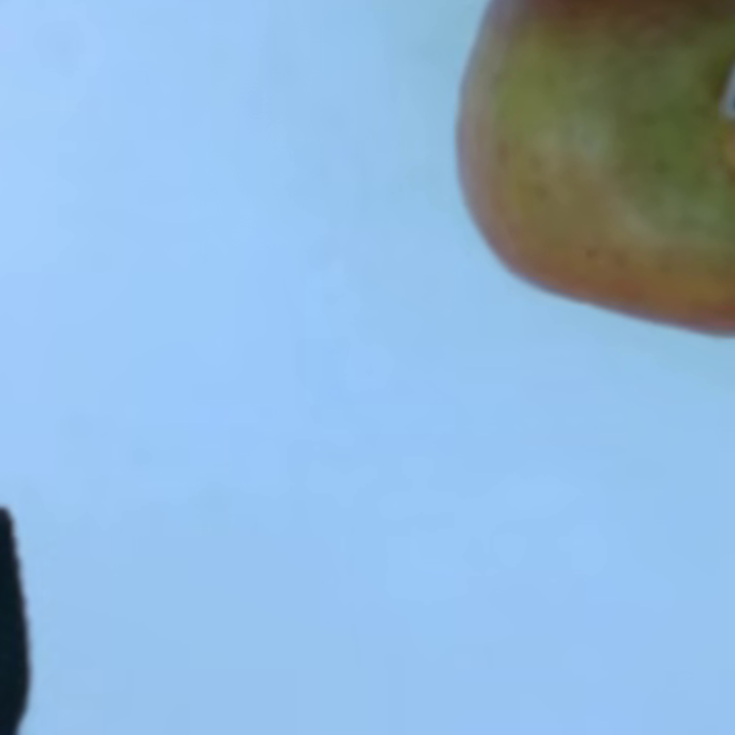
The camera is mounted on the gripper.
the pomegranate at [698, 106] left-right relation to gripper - Right.
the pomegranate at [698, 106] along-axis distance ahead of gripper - 7.5 cm.
